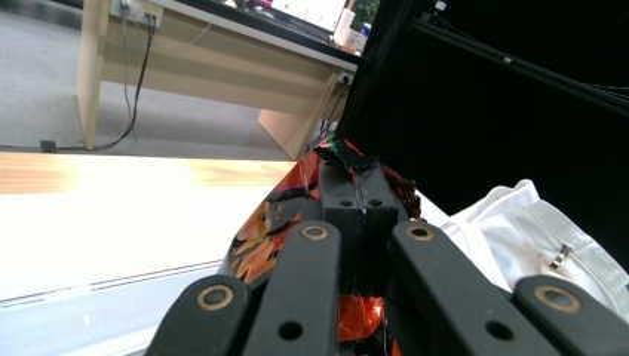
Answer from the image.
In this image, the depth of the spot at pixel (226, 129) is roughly 218.4 cm.
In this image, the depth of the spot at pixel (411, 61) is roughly 151.6 cm.
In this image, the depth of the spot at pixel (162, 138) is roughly 178.5 cm.
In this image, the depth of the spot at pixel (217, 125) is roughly 218.2 cm.
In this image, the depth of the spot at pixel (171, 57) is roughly 137.1 cm.
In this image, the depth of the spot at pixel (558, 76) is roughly 104.5 cm.
